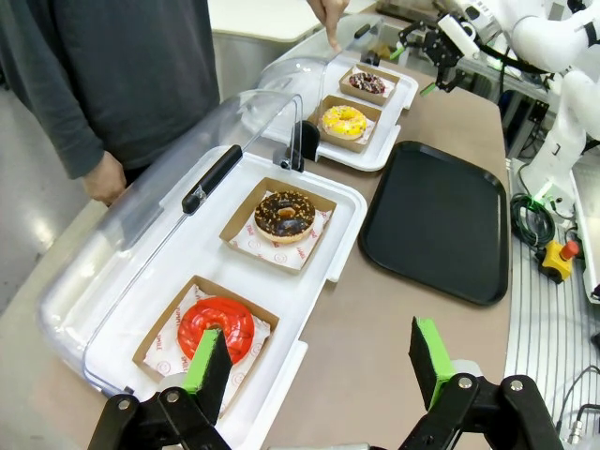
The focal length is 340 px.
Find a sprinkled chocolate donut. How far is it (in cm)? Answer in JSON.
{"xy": [284, 216], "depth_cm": 51.7}
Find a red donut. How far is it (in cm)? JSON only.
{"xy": [213, 313], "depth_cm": 39.8}
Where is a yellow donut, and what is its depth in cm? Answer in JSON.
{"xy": [344, 122], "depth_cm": 68.0}
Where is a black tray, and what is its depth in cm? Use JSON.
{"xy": [436, 225], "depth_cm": 56.7}
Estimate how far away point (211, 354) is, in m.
0.12
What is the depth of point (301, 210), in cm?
52.7
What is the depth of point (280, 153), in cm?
57.7
